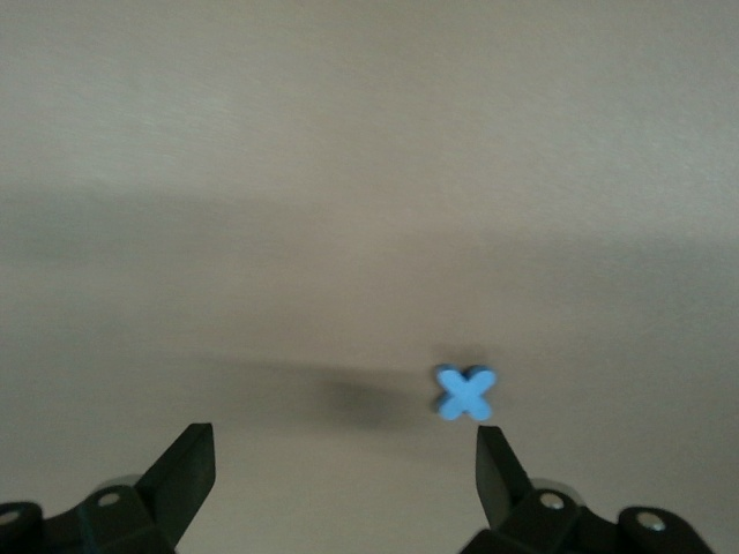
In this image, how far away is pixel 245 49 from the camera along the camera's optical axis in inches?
7.07

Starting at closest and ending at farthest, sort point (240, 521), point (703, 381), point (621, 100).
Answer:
point (621, 100) < point (703, 381) < point (240, 521)

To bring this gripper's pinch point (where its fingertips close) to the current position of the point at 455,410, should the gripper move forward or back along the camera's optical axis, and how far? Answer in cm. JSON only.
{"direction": "forward", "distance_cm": 3.5}

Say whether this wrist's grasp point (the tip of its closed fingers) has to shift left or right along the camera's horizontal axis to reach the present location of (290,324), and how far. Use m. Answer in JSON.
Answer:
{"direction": "left", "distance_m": 0.027}

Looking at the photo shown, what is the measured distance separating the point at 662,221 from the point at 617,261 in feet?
0.08

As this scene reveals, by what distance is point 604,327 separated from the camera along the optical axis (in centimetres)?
19.7

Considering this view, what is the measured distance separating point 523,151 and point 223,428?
0.18 metres

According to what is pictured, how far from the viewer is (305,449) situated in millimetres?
214

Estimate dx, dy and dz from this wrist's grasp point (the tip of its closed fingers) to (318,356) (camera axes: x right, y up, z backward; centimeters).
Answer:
(-1.5, 2.8, -4.0)

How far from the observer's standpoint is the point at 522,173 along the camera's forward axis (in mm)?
185

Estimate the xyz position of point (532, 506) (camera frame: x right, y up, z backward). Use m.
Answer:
(0.037, -0.052, -0.103)

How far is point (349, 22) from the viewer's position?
0.578ft

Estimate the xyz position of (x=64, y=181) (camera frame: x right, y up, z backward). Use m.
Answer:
(-0.134, 0.044, -0.193)

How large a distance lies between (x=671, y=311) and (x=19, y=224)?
29.0 centimetres

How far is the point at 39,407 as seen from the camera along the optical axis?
21.4cm

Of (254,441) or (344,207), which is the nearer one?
(344,207)

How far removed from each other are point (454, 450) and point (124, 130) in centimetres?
20.5

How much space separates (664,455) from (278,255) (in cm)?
20.1

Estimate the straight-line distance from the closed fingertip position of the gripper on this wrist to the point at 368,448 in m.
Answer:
0.05

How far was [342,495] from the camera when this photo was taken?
218 millimetres

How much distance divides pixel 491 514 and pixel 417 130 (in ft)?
0.46

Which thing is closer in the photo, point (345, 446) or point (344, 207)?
point (344, 207)

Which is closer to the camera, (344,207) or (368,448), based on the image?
(344,207)

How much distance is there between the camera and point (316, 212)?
0.19 m

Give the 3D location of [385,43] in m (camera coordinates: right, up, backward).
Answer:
(0.005, 0.095, -0.177)

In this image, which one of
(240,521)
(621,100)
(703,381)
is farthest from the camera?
(240,521)

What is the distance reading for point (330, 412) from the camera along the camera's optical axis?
21.0cm
